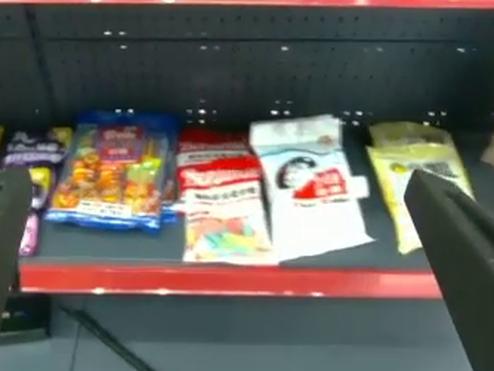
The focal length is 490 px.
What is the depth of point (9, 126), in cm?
83.1
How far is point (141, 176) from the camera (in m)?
0.705
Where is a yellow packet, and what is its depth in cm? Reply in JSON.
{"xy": [391, 133], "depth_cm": 79.1}
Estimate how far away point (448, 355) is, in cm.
96.3
